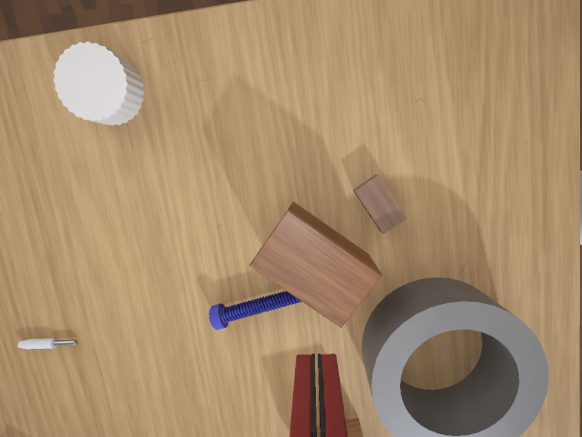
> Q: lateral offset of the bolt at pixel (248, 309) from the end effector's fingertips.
4.8 cm left.
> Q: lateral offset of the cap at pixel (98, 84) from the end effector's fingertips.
14.0 cm left.
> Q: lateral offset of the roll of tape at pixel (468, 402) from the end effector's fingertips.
11.4 cm right.
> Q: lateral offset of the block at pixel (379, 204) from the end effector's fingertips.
4.6 cm right.
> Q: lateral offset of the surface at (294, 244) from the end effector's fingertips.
1.2 cm left.
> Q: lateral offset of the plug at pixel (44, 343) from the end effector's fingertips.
21.2 cm left.
